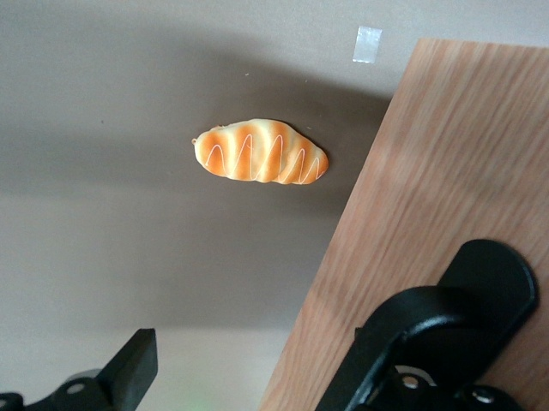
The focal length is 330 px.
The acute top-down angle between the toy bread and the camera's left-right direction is 14 deg.
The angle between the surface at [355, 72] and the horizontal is 0 deg.
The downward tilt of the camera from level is 58 deg.
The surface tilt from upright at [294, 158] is 78 deg.
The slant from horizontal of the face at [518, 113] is 84 deg.
